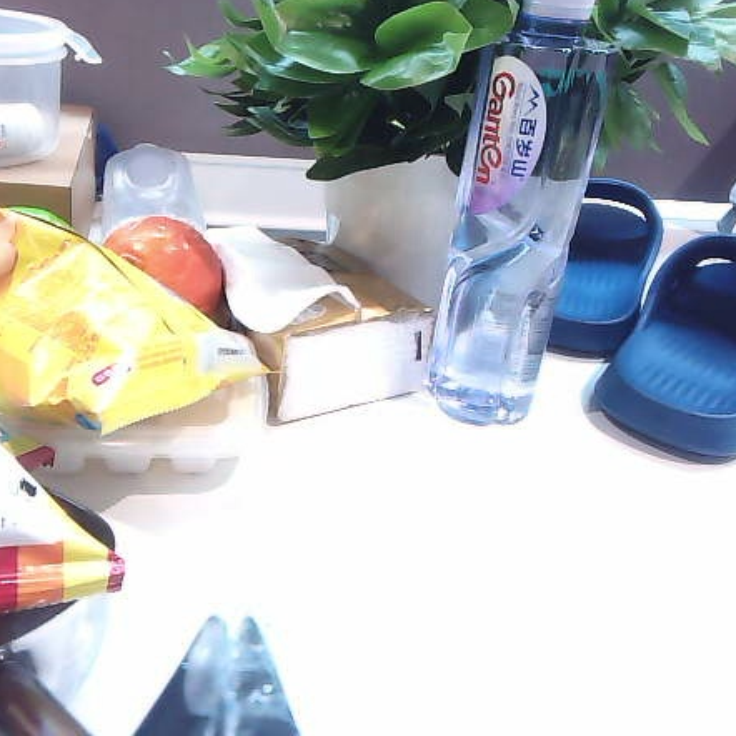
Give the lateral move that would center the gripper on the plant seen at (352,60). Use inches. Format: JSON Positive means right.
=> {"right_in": 1}
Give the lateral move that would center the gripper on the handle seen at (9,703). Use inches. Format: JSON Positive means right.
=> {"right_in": -3}
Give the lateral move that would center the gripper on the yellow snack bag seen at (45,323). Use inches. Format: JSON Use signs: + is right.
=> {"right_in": -4}
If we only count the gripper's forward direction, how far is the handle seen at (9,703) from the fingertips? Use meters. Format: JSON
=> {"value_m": 0.06}
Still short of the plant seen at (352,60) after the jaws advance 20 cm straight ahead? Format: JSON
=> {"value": true}
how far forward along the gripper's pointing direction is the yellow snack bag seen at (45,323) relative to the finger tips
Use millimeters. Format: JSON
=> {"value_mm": 203}
